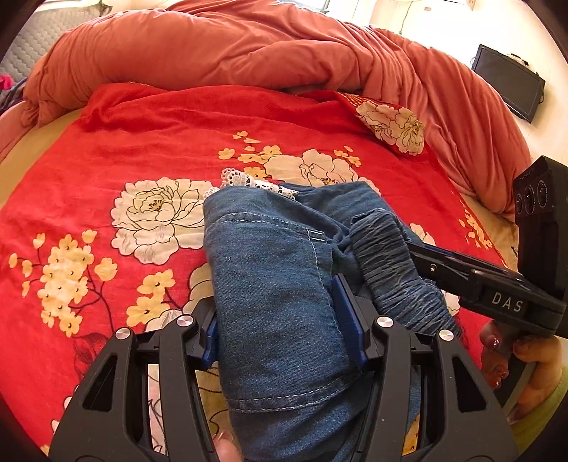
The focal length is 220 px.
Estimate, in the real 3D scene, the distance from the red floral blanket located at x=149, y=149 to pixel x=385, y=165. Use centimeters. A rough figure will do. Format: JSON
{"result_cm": 37}

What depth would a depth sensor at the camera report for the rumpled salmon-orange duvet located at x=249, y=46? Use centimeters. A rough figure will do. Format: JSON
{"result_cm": 33}

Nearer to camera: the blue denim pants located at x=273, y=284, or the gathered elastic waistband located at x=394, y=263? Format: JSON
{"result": "blue denim pants"}

